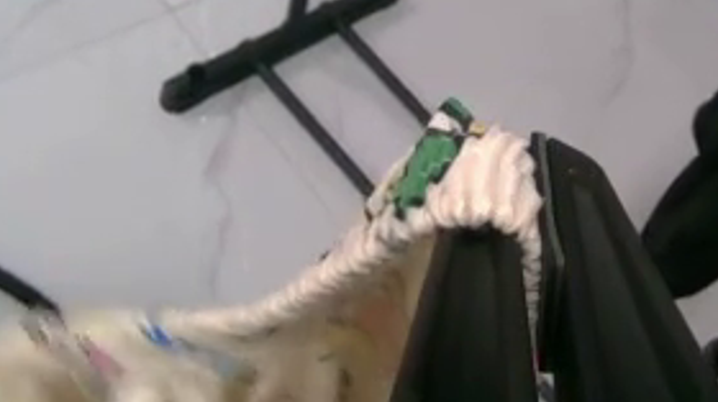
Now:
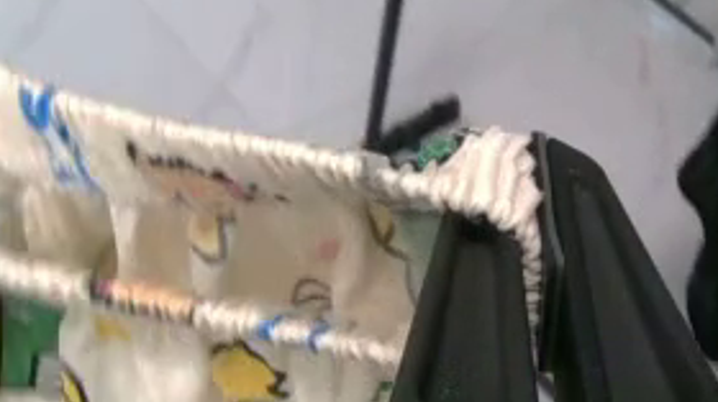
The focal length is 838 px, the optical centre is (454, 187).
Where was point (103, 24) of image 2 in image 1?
out of view
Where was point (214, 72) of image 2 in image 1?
out of view
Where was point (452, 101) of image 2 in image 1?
out of view
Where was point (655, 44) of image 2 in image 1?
out of view
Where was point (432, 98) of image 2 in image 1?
out of view
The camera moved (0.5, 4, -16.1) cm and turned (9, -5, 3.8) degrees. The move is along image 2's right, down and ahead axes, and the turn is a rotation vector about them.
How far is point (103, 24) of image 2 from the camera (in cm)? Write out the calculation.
In image 1: out of view, so can't triangulate
Depth ~ 144.3 cm
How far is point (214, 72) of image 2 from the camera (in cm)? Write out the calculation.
In image 1: out of view, so can't triangulate
Depth ~ 142.8 cm
